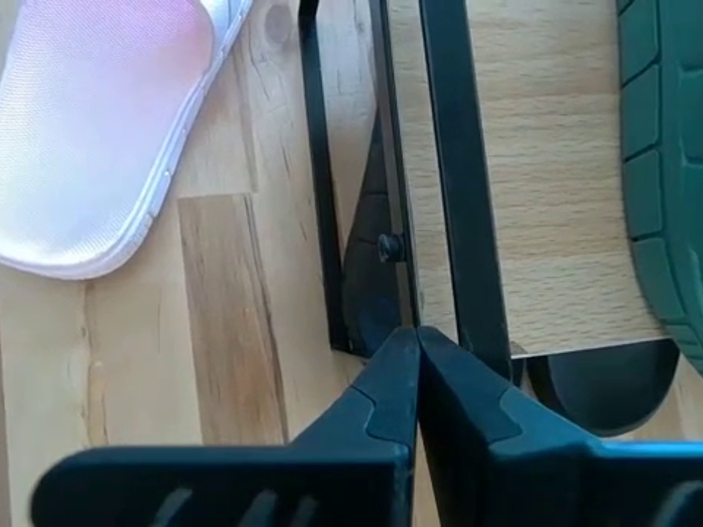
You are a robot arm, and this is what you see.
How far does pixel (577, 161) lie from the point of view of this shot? 0.144 metres.
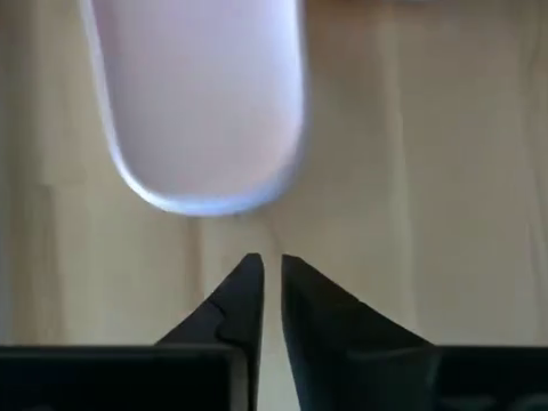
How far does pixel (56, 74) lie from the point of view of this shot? 0.155 metres.
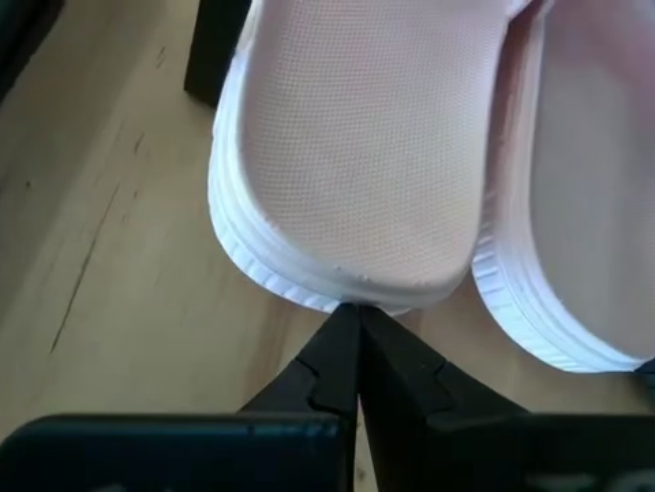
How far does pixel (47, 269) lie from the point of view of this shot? 0.112 metres.
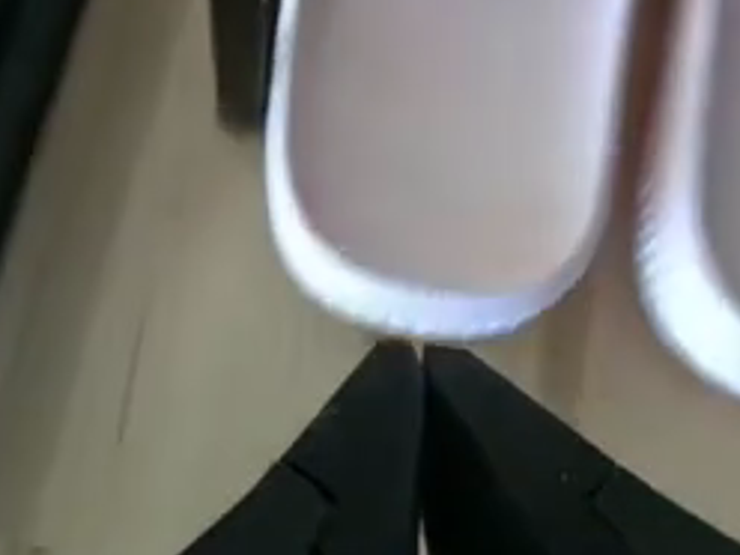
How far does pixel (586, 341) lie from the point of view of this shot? 0.227 metres.
